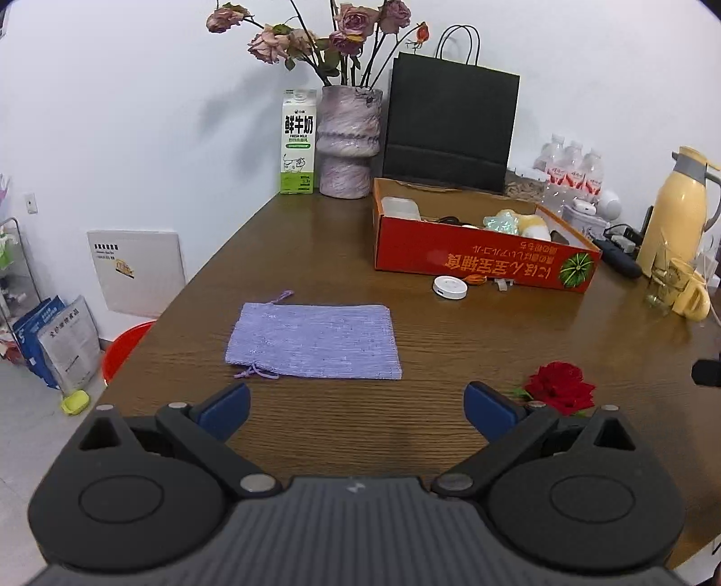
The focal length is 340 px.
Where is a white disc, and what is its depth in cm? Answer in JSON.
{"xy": [449, 287], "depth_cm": 38.0}
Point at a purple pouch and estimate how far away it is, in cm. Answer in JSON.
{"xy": [315, 338], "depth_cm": 29.0}
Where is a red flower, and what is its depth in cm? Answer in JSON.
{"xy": [561, 386], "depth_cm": 22.7}
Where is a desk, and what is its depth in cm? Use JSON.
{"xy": [450, 342], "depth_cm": 30.9}
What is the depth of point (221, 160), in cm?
76.3
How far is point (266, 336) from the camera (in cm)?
28.1
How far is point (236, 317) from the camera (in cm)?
31.7
